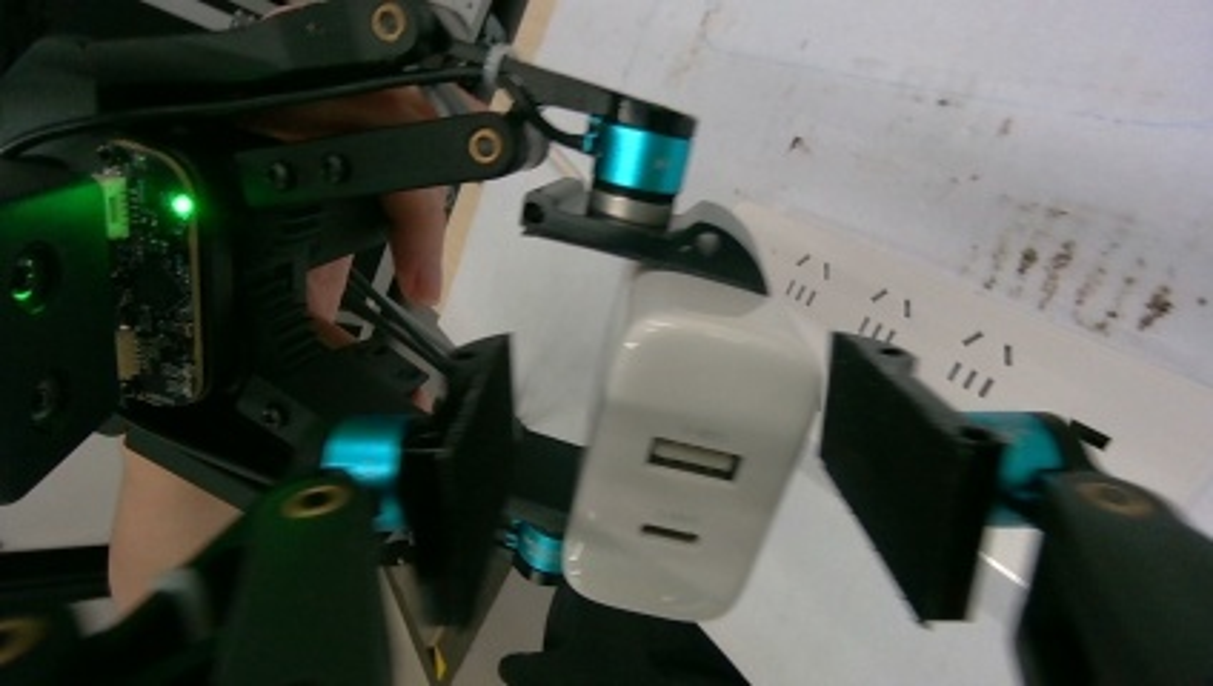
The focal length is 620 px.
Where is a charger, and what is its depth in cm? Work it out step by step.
Position in the image: (713, 378)
Edges: (596, 428), (791, 472)
Size in the image = √((791 − 596)² + (472 − 428)²) = 200 px
Physical size ≈ 2.2 cm
Depth = focal length × physical size / size in the image = 620 × 2.2 / 200 = 6.8 cm
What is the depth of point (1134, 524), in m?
0.076
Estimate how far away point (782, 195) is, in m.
0.342
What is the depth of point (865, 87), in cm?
31.6
